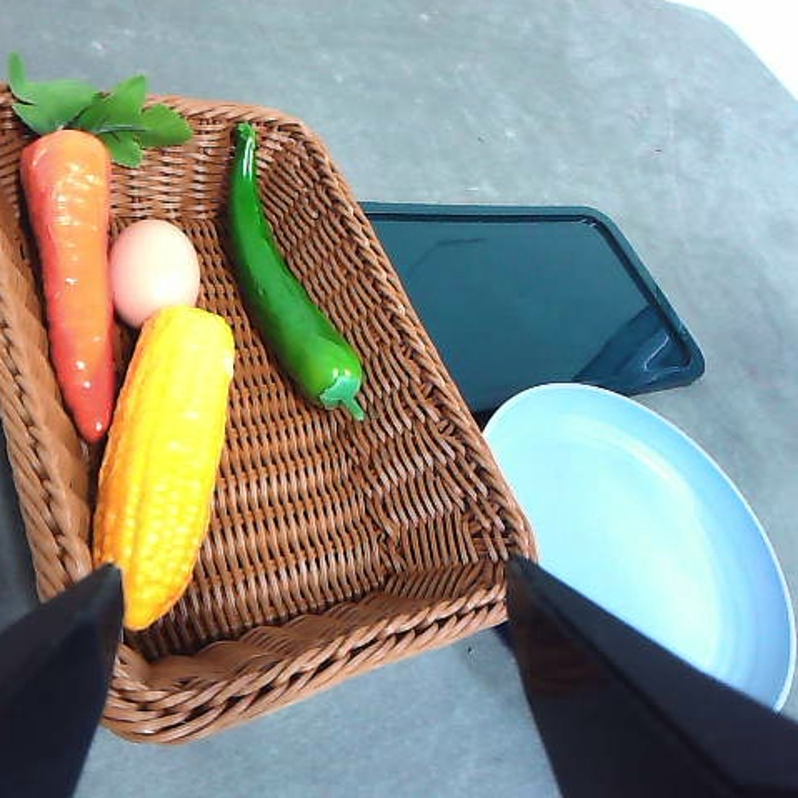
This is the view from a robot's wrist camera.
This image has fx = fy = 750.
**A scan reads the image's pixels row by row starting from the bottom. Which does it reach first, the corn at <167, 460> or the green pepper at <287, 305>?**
the corn

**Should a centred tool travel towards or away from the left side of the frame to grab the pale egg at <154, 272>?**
towards

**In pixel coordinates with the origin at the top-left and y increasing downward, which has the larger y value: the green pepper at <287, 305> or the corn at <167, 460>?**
the corn

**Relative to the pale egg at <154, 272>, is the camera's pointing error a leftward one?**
no

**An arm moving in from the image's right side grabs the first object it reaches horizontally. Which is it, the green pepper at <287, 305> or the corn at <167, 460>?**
the green pepper

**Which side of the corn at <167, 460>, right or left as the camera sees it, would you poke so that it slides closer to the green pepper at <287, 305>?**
left

